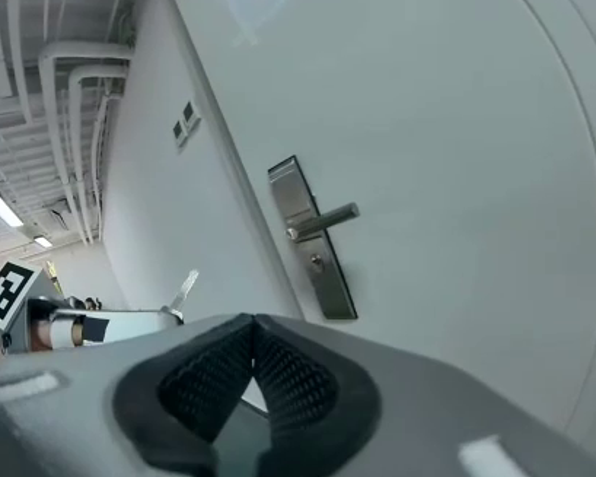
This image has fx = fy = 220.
Query: Straight-line distance, point (385,50) to point (325,349)? Measure in centimetres.
Result: About 35.4 centimeters.
Query: Could you estimate how far point (337,161) is from the camera? Measure in centimetres.
Result: About 33.9 centimeters.
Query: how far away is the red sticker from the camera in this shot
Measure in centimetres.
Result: This image doesn't seem to have a red sticker in it.
Query: Report the depth value at the lock. Measure in centimetres.
Result: About 41.0 centimeters.
